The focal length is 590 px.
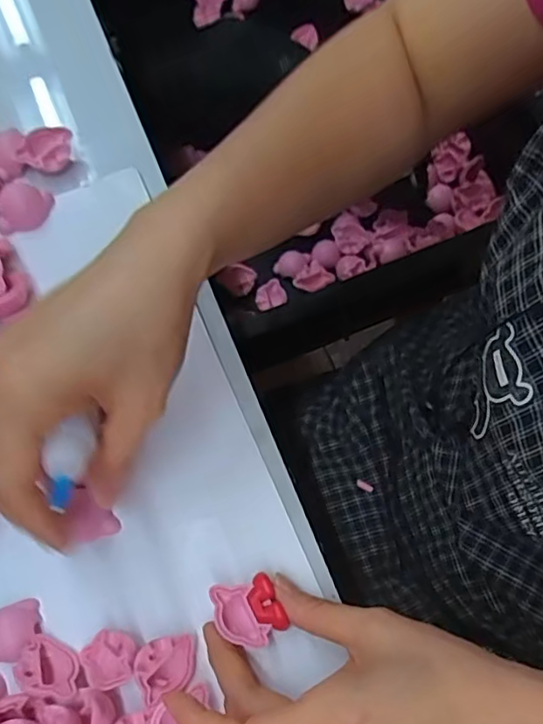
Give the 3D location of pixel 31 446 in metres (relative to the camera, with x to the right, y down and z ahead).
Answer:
(-0.097, 0.039, 0.248)

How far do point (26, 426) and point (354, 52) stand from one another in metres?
0.262

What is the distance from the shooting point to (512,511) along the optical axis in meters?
0.285

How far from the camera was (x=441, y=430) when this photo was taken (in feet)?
1.205

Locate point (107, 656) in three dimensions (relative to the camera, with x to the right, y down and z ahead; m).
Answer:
(-0.082, 0.149, 0.274)

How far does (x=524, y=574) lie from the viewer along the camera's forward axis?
1.049ft

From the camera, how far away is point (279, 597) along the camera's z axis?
0.274 metres

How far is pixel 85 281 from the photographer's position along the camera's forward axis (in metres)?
0.265

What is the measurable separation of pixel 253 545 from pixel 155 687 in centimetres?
8.6

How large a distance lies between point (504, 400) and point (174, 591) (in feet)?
0.643

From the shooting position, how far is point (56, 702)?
0.856 ft

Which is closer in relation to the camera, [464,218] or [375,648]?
[375,648]

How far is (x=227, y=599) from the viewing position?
10.99 inches

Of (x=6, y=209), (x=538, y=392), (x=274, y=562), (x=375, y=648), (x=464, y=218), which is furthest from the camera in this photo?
(x=464, y=218)

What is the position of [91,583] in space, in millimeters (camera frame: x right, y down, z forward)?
(-96, 122, 305)

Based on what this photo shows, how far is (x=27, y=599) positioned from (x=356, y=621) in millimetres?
174

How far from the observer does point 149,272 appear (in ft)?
0.867

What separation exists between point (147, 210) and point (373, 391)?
0.785ft

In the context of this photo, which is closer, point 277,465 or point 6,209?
point 277,465

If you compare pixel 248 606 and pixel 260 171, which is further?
pixel 260 171

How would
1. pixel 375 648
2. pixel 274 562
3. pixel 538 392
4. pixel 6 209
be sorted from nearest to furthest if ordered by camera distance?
pixel 375 648 < pixel 538 392 < pixel 274 562 < pixel 6 209

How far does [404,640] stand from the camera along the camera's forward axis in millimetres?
241

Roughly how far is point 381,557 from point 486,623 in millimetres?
84
